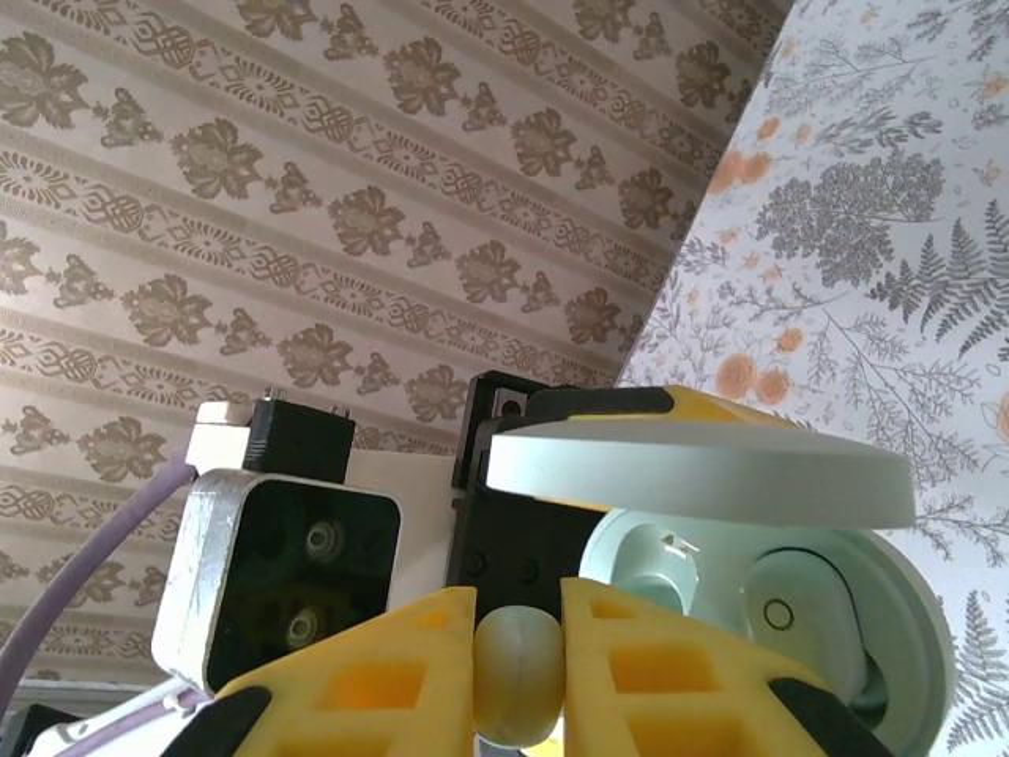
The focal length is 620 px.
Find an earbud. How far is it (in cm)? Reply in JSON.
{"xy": [800, 611], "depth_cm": 8.3}
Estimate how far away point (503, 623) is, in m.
0.09
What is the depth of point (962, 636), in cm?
32.9
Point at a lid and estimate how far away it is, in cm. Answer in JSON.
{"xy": [713, 472], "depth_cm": 6.5}
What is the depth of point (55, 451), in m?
0.55
